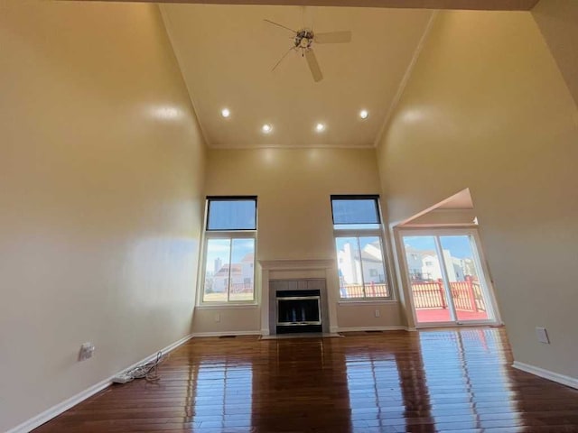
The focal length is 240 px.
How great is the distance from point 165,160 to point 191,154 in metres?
1.19

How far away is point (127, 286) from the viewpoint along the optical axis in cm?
237

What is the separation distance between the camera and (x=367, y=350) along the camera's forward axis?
3.07m

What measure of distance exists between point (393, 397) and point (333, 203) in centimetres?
403

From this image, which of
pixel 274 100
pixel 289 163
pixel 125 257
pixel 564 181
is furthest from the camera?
pixel 289 163

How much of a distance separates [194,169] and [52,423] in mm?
3780

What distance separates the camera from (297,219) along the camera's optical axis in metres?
5.12

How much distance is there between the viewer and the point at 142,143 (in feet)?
8.72

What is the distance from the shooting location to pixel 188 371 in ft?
8.00

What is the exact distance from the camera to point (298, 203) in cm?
523

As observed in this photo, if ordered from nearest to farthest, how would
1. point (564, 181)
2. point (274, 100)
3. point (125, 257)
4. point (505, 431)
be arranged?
point (505, 431) → point (564, 181) → point (125, 257) → point (274, 100)

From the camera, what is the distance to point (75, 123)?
5.67 feet

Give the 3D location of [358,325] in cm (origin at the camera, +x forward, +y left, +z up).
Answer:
(461, -131, -207)

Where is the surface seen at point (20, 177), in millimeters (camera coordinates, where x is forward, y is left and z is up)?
(1331, 1475, 216)

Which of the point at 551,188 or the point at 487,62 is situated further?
the point at 487,62

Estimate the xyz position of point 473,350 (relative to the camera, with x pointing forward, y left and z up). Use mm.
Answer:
(2891, -2201, -1599)

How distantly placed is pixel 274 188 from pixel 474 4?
14.0ft

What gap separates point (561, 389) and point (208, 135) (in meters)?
5.97

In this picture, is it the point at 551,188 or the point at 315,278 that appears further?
the point at 315,278

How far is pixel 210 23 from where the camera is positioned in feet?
11.0

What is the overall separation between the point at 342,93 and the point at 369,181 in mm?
1992

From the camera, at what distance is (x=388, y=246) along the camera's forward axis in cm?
507
